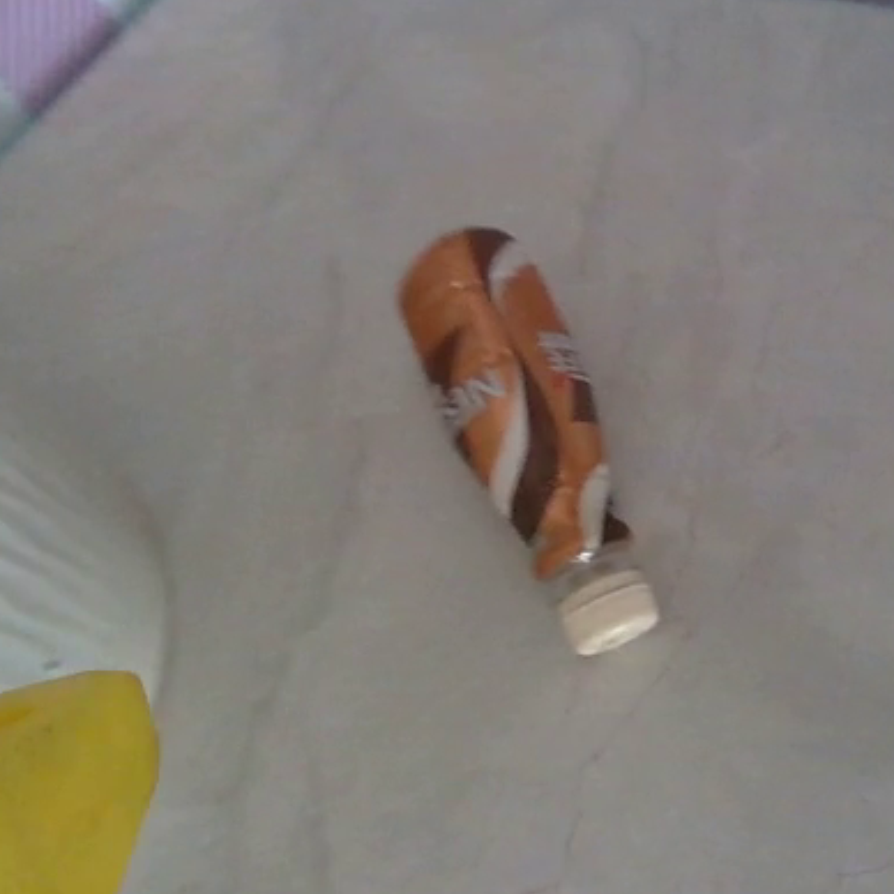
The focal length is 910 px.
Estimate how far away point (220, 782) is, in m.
0.32
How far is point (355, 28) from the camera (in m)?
0.54
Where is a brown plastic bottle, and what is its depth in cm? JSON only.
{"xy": [487, 328], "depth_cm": 33.1}
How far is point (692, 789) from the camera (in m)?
0.29
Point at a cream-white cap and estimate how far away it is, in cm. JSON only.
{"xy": [609, 611], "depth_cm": 30.1}
